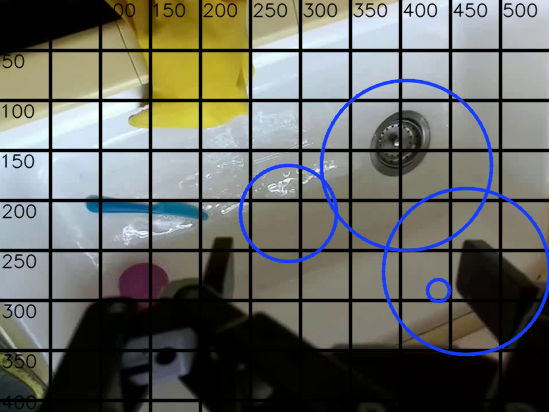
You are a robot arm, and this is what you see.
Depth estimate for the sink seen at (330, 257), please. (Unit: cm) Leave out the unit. 75.0
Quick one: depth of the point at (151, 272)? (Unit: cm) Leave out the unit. 65.2
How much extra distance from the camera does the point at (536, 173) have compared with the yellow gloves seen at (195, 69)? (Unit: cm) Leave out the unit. 26.3
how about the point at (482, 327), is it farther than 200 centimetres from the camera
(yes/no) no
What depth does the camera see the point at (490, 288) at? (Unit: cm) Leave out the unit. 13.8
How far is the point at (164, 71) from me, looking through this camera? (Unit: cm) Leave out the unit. 35.7
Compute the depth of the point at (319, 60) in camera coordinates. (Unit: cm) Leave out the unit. 58.6
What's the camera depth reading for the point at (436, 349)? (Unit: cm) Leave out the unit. 9.8
